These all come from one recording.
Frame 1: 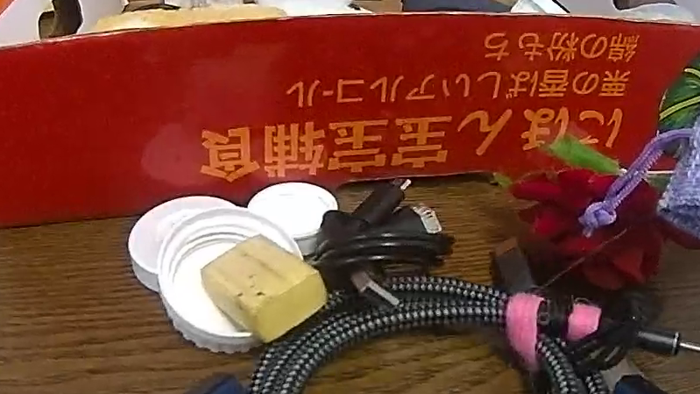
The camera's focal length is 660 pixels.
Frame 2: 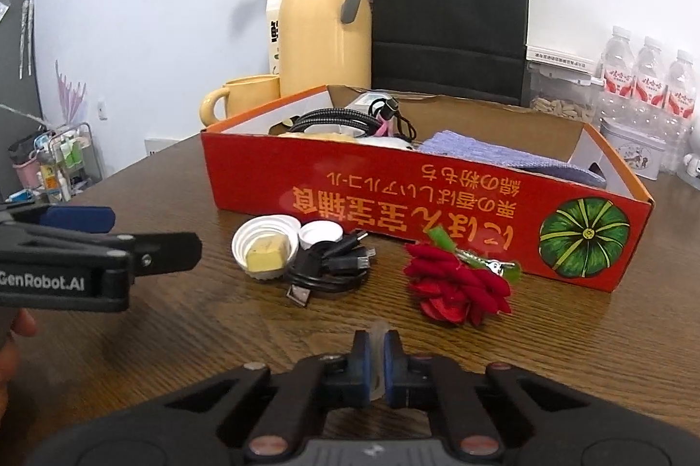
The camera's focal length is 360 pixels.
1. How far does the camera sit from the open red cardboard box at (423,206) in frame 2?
Around 0.223 m.
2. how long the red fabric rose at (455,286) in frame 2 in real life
Around 0.053 m.
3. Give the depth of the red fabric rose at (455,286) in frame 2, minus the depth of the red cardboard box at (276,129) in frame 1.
-0.041 m.
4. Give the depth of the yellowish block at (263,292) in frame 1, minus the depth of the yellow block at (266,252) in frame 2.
-0.035 m.
